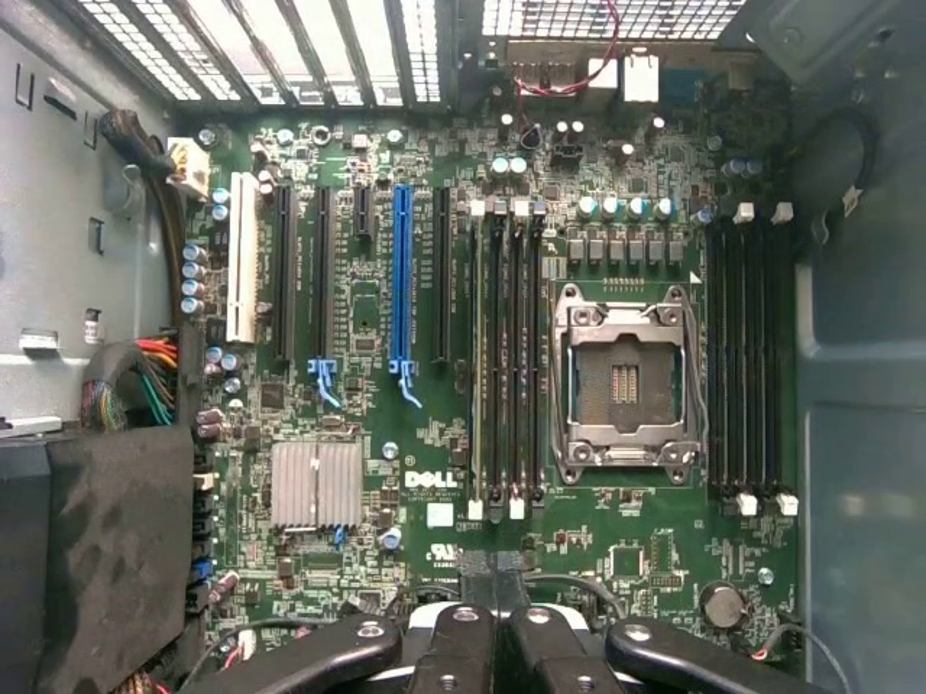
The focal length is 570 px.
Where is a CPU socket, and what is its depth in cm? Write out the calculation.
Pixel: (622, 375)
Edge pixels: (624, 302), (624, 466)
Apparent size = 466 − 302 = 164 px
Actual size ≈ 8.5 cm
Distance from the camera = focal length × actual size ÷ apparent size = 570 × 8.5 ÷ 164 = 29.5 cm
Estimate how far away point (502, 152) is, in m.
0.305
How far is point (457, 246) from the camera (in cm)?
30.2
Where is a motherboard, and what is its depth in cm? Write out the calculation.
Pixel: (465, 318)
Edge pixels: (204, 379), (792, 365)
Apparent size = √((792 − 204)² + (379 − 365)²) = 588 px
Actual size ≈ 30.9 cm
Distance from the camera = focal length × actual size ÷ apparent size = 570 × 30.9 ÷ 588 = 30.0 cm
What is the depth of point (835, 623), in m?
0.268
